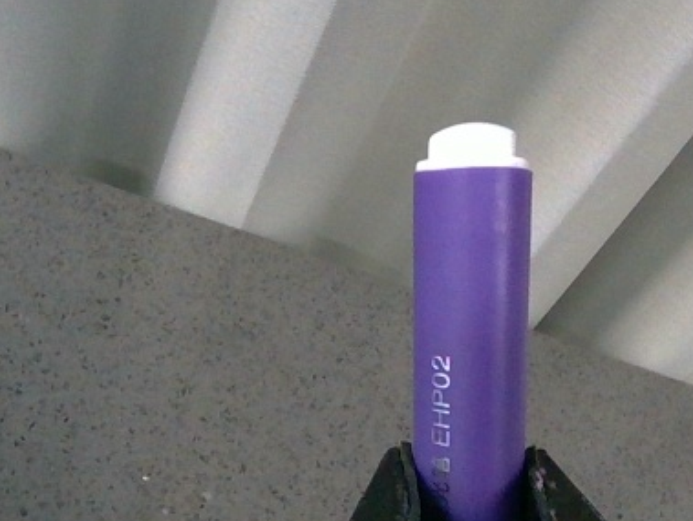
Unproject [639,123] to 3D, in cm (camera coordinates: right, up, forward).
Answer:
(13.9, 6.5, 34.5)

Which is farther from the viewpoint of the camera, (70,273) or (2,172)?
(2,172)

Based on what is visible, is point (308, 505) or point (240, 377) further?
point (240, 377)

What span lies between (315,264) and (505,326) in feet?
1.027

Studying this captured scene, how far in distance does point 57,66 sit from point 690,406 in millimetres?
413

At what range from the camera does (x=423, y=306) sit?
0.089 metres

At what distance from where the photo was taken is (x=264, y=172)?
1.212 feet

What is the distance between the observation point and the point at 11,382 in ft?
0.869

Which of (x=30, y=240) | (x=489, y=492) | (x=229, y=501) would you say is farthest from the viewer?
(x=30, y=240)

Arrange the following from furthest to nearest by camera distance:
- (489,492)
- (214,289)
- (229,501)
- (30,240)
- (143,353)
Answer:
(214,289), (30,240), (143,353), (229,501), (489,492)

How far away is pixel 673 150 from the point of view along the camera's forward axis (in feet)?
1.201

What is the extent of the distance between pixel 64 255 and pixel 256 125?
4.12 inches

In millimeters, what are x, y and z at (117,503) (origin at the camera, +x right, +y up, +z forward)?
(-77, -82, 245)

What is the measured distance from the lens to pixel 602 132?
0.354m

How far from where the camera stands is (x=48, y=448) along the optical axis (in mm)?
250

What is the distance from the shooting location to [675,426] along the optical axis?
1.404 feet

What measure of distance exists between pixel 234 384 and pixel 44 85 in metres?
0.171

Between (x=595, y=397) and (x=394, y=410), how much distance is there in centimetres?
14.9

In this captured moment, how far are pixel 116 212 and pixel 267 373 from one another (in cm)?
11.3

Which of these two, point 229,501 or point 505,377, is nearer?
point 505,377

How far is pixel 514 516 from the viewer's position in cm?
8.6

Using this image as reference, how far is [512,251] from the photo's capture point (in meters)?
0.086

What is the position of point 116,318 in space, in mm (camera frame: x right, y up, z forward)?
(-95, -25, 308)
